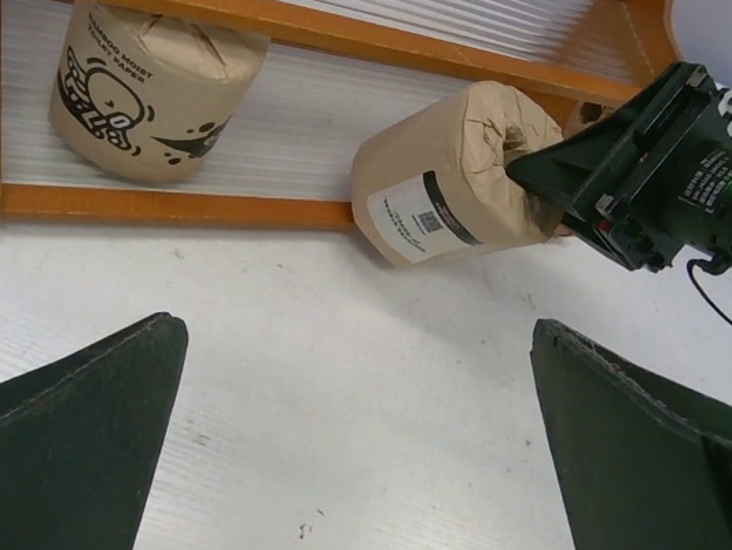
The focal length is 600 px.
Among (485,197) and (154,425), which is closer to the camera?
(154,425)

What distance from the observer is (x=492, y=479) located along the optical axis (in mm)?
444

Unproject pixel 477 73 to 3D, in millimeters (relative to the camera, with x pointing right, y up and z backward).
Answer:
(71, 128, -373)

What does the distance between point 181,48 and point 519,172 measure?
0.694 ft

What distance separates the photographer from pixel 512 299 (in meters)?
0.525

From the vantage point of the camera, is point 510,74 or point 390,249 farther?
point 390,249

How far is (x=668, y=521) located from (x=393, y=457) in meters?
0.346

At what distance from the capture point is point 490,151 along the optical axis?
357mm

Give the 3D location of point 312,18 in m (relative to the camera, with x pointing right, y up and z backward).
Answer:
(-0.029, 0.138, -0.316)

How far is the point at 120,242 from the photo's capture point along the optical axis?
0.379 m

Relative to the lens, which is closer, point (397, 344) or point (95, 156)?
point (95, 156)

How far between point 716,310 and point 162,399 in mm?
671

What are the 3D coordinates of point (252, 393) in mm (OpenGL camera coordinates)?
(-73, -76, -383)

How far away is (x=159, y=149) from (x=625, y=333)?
463 millimetres

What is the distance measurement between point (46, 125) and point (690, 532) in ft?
1.361

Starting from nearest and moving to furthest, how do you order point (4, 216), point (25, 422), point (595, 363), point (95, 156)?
point (25, 422), point (595, 363), point (4, 216), point (95, 156)

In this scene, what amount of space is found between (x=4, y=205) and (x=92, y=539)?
0.286 metres

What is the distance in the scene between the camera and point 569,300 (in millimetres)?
560

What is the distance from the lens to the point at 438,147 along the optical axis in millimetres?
359

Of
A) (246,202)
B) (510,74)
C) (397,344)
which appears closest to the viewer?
(510,74)

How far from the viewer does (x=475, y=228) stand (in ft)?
1.219

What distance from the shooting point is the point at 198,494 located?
1.132 ft

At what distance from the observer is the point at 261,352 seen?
0.397m
